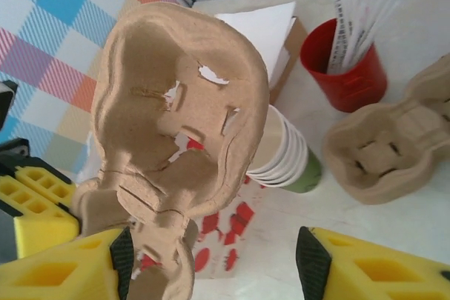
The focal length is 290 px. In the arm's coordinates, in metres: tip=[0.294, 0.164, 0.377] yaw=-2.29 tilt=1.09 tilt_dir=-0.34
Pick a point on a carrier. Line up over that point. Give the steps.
Carrier: at (176, 124)
Going straight down, the gripper lands at: (387, 280)
Error right in the picture ~ -0.059 m
Error up in the picture ~ 0.086 m
Picture right, in the arm's axes = (cos(yaw), sin(yaw)) = (cos(-2.29), sin(-2.29)) = (-0.659, -0.752)
Picture up, in the arm's axes = (-sin(yaw), cos(yaw)) = (0.752, -0.659)
Move = error right * picture right + error up * picture up = -0.059 * (-0.659, -0.752) + 0.086 * (0.752, -0.659) = (0.104, -0.012) m
Target = tip + move = (0.294, 0.164) + (0.104, -0.012) = (0.398, 0.152) m
Length of the move = sqrt(0.104**2 + (-0.012)**2) = 0.105 m
Lined up before the move (within 0.02 m)? 0.105 >= 0.02, so no
